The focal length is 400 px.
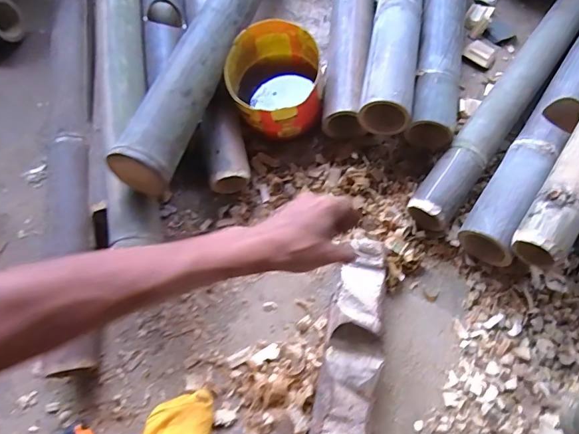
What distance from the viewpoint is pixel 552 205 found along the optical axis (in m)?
0.425

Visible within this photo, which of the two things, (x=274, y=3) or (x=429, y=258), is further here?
(x=274, y=3)

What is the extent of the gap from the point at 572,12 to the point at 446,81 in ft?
0.893

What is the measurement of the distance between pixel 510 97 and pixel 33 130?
0.731 meters

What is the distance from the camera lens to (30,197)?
0.652 meters

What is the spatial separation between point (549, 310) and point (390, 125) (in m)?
0.328

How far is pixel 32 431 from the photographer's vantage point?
0.548 meters

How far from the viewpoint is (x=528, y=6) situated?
0.676 meters

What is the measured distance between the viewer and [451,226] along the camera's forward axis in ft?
1.790

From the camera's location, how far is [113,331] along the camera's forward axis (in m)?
0.573

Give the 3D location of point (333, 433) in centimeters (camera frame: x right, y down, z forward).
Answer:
(4.9, 23.6, 43.7)

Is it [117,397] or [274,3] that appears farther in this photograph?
[274,3]

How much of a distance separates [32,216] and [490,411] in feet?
2.278

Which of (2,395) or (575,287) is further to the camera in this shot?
(2,395)

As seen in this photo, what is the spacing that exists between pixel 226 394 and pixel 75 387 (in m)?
0.201

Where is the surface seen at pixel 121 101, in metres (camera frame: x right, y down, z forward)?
(-0.218, -0.153, 0.556)

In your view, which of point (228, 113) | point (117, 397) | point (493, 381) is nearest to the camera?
point (493, 381)

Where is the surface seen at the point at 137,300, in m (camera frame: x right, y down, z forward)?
(-0.098, 0.054, 0.275)

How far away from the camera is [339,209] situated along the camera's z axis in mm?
368

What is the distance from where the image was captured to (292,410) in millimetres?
484

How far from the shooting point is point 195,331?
564 millimetres

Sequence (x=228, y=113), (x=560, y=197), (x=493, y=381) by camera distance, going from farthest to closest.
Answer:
1. (x=228, y=113)
2. (x=493, y=381)
3. (x=560, y=197)

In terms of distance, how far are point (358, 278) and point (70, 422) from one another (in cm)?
40.6
